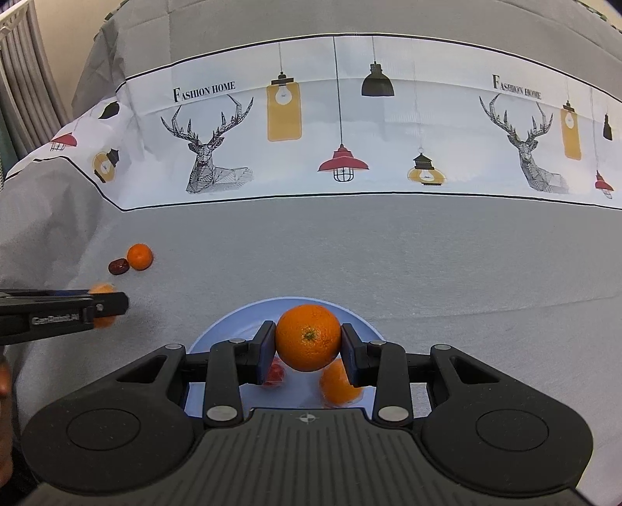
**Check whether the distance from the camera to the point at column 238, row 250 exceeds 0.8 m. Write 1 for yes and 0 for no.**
0

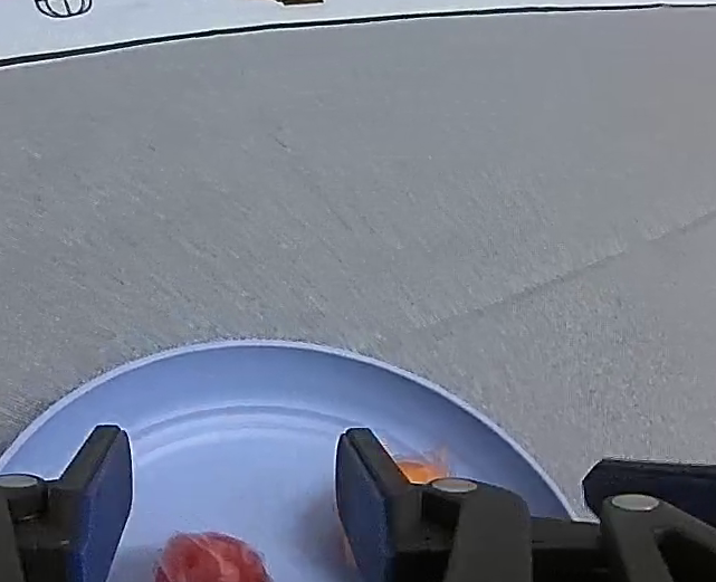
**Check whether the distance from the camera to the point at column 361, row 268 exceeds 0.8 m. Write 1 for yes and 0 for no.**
0

